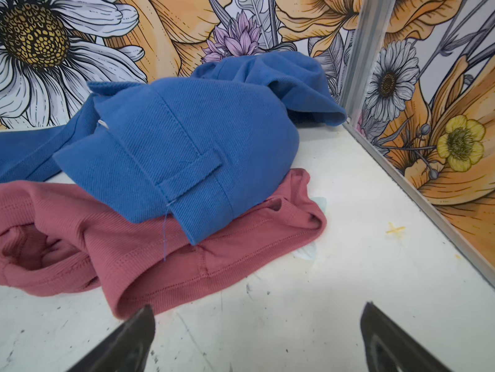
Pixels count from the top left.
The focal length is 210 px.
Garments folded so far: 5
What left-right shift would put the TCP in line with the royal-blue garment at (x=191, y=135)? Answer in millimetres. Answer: 48 mm left
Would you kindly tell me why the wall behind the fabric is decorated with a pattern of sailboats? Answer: It actually has a floral pattern.
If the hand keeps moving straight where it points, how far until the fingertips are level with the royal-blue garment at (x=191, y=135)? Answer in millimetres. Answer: about 99 mm
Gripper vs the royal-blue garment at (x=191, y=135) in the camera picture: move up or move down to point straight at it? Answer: up
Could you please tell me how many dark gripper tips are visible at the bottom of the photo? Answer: There are two dark gripper tips.
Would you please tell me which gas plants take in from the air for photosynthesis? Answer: Plants take in carbon dioxide for photosynthesis.
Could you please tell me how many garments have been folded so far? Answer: So far, 5 garments have been folded.
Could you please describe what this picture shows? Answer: Pieces of blue and dusty-red fabric lie crumpled on a scuffed white surface, in front of walls covered with a bold floral print, with two dark gripper tips at the bottom edge.
